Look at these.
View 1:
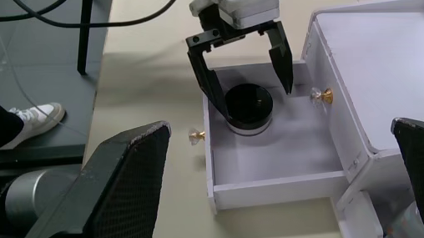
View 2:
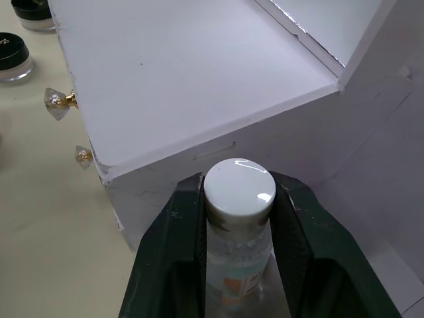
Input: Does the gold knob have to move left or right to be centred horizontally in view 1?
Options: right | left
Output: left
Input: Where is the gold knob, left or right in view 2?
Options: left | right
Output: left
